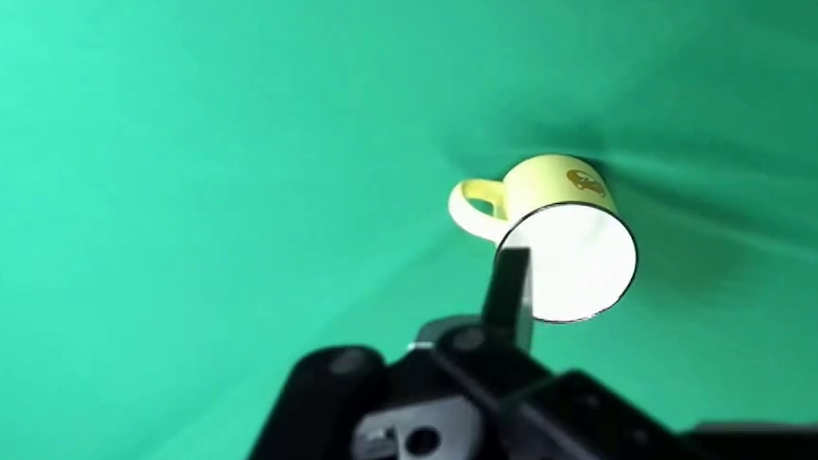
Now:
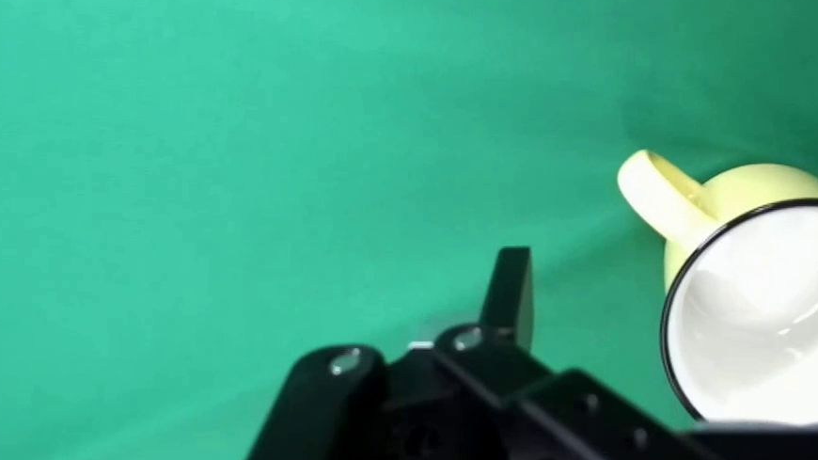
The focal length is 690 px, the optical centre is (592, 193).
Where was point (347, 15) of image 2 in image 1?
[249, 145]
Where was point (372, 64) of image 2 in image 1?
[277, 167]
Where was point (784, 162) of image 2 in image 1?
[546, 152]
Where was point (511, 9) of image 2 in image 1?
[352, 113]
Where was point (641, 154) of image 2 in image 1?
[457, 188]
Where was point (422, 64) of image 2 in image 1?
[309, 158]
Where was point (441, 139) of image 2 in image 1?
[337, 196]
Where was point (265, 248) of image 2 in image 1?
[250, 288]
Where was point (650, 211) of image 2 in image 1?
[470, 227]
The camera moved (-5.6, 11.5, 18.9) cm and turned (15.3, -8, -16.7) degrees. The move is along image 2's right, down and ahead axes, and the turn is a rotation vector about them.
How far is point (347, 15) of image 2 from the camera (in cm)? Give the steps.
Same point in image 1: (249, 145)
Lens distortion: small
Without the rotation = (249, 145) rotated by (-15.3, 8, 16.7) degrees = (362, 247)
Parallax in y = 247 − 15 = 232 px
Pixels from centre = 247 − 193 = 54 px
Depth = (focal length × move down − pixels from centre × move ahead) / parallax = (690 × 11.5 − 54 × 18.9) / 232 = (7935 − 1020.6) / 232 = 6914.4 / 232 = 29.8 cm
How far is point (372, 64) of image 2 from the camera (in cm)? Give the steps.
Same point in image 1: (277, 167)
Lens distortion: small
Without the rotation = (277, 167) rotated by (-15.3, 8, 16.7) degrees = (377, 275)
Parallax in y = 275 − 64 = 211 px
Pixels from centre = 275 − 193 = 82 px
Depth = (focal length × move down − pixels from centre × move ahead) / parallax = (690 × 11.5 − 82 × 18.9) / 211 = (7935 − 1549.8) / 211 = 6385.2 / 211 = 30.3 cm
